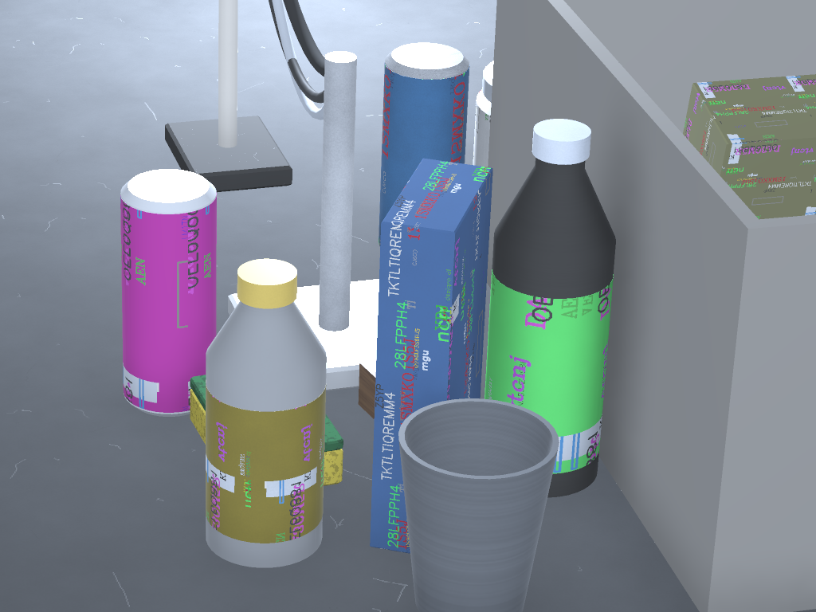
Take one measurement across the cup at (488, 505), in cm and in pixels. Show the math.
True span ~ 6.8 cm
Edge pixels: (406, 505), (545, 505)
Apparent span = 545 - 406 = 139 px
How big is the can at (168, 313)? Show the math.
True span ~ 14.0 cm
Edge pixels: (168, 169), (168, 416)
Apparent span = 416 - 169 = 247 px
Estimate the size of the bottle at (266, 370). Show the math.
True span ~ 16.2 cm
Edge pixels: (266, 259), (266, 567)
Apparent span = 567 - 259 = 308 px
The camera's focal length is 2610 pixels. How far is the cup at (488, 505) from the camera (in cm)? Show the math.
Depth = focal length * true span / apparent span = 2610 * 6.8 / 139 = 127.7 cm
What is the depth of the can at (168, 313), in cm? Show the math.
Depth = focal length * true span / apparent span = 2610 * 14.0 / 247 = 147.9 cm
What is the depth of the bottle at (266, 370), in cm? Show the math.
Depth = focal length * true span / apparent span = 2610 * 16.2 / 308 = 137.3 cm
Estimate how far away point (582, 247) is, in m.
1.357
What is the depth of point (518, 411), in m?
1.310
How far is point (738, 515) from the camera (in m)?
1.291
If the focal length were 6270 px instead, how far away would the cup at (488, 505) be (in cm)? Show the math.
Depth = focal length * true span / apparent span = 6270 * 6.8 / 139 = 306.7 cm
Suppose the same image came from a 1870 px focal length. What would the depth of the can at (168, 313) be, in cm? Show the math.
Depth = focal length * true span / apparent span = 1870 * 14.0 / 247 = 106.0 cm
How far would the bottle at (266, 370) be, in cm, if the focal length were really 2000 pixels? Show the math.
Depth = focal length * true span / apparent span = 2000 * 16.2 / 308 = 105.2 cm
